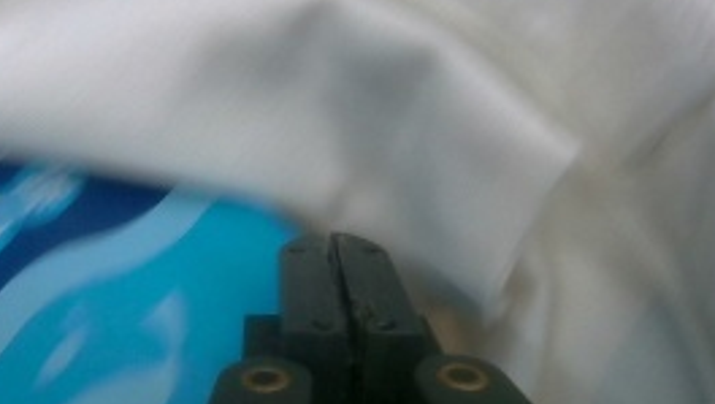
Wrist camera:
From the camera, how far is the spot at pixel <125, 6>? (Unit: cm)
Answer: 11.5 cm
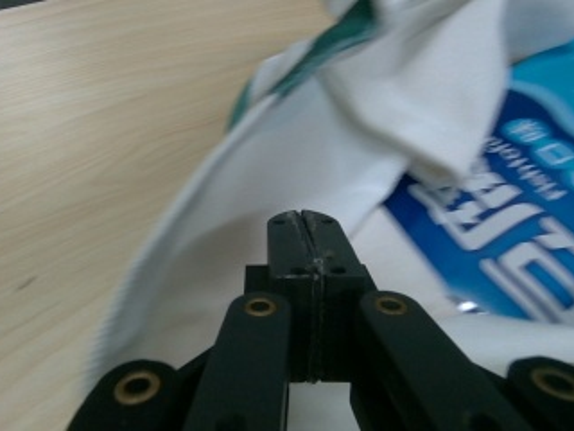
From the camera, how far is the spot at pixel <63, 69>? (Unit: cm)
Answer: 25.5 cm
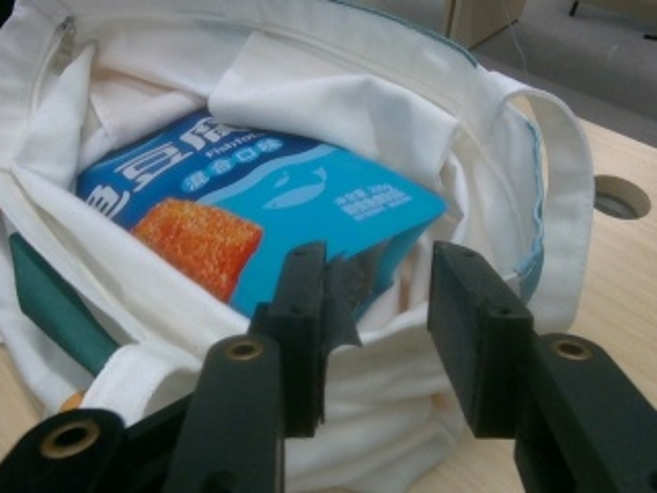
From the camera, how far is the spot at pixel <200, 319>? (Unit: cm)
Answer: 16.4 cm
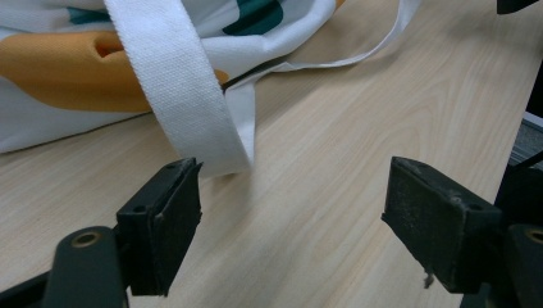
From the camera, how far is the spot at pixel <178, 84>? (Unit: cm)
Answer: 9.4 cm
